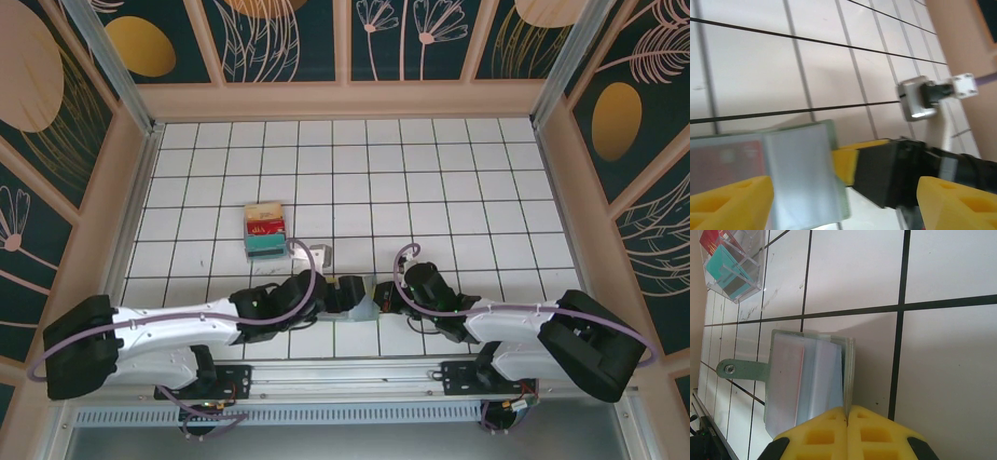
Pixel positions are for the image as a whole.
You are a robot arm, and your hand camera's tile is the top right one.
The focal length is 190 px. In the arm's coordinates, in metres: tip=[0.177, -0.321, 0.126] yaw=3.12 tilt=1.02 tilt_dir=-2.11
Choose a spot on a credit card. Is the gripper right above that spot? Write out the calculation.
Credit card: at (728, 160)
Going straight down, the gripper lands at: (766, 187)
Gap right in the picture: about -0.037 m
Gap up in the picture: about 0.020 m
Picture right, in the arm's axes = (cos(yaw), sin(yaw)) = (cos(3.12), sin(3.12)) = (-1.000, 0.022)
Picture up, in the arm's axes = (-sin(yaw), cos(yaw)) = (-0.022, -1.000)
Move = gap right * picture right + gap up * picture up = -0.037 * (-1.000, 0.022) + 0.020 * (-0.022, -1.000) = (0.037, -0.021) m
Goal = tip + move = (0.177, -0.321) + (0.037, -0.021) = (0.214, -0.342) m
Distance to move = sqrt(0.037^2 + (-0.021)^2) = 0.043 m
Lined up (within 0.02 m)? 0.043 >= 0.02, so no
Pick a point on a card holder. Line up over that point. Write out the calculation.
Card holder: at (802, 177)
Going straight down, the gripper lands at: (766, 187)
Gap right in the picture: about 0.030 m
Gap up in the picture: about 0.010 m
Picture right, in the arm's axes = (cos(yaw), sin(yaw)) = (cos(3.12), sin(3.12)) = (-1.000, 0.022)
Picture up, in the arm's axes = (-sin(yaw), cos(yaw)) = (-0.022, -1.000)
Move = gap right * picture right + gap up * picture up = 0.030 * (-1.000, 0.022) + 0.010 * (-0.022, -1.000) = (-0.030, -0.009) m
Goal = tip + move = (0.177, -0.321) + (-0.030, -0.009) = (0.147, -0.330) m
Distance to move = sqrt((-0.030)^2 + (-0.009)^2) = 0.031 m
Lined up already (within 0.02 m)? 0.031 >= 0.02, so no
